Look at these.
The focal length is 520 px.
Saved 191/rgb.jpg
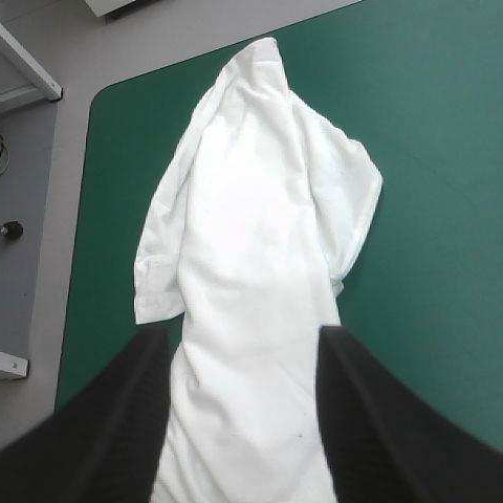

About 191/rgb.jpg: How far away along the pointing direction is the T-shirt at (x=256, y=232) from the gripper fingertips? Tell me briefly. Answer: 35.7 centimeters along the approach axis.
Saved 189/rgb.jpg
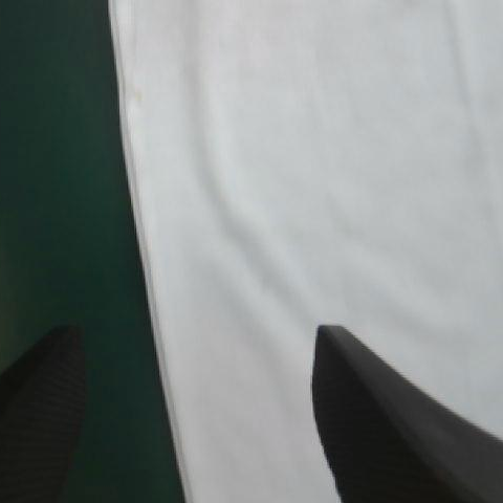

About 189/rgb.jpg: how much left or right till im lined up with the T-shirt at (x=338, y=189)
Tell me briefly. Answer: Probably 6.3 centimeters right.
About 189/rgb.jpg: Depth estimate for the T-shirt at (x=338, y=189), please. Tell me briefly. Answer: Close to 23.4 centimeters.
